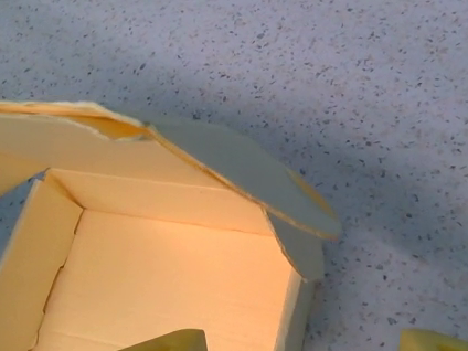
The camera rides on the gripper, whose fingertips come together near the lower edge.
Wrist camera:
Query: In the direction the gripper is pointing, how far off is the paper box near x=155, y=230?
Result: 14.1 centimetres
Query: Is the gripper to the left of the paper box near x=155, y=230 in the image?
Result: no
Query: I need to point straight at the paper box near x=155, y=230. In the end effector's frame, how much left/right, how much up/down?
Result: left: 8.2 centimetres; down: 5.7 centimetres
